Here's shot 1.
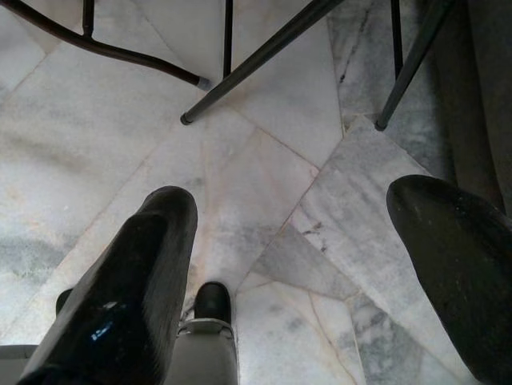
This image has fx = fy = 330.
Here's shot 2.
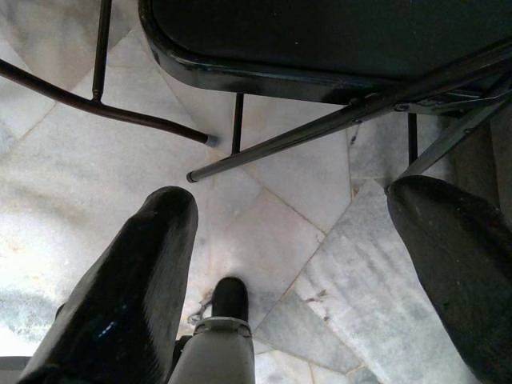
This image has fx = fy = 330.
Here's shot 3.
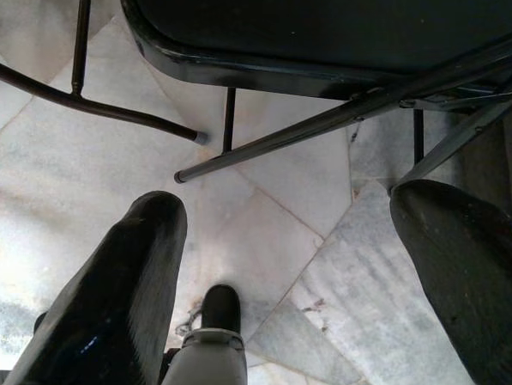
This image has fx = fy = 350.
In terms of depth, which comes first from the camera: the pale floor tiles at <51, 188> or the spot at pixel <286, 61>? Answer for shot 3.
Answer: spot at pixel <286, 61>
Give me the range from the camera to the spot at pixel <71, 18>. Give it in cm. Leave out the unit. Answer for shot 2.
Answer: 72.4
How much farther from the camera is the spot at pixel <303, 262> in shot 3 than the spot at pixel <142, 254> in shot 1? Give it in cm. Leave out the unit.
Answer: 60.2
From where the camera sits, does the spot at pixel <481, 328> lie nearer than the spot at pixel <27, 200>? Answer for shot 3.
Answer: Yes.
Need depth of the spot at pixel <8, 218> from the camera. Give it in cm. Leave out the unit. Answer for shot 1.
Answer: 64.2
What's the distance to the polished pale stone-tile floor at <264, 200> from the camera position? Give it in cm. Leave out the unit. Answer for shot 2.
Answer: 67.8
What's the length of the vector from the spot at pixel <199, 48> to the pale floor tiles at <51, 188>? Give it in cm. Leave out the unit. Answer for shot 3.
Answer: 53.9
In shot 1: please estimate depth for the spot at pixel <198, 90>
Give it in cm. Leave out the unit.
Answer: 70.0
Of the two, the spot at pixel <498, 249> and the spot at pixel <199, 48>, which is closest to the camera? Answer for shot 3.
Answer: spot at pixel <498, 249>
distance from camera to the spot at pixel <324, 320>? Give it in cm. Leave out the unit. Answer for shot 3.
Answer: 65.3
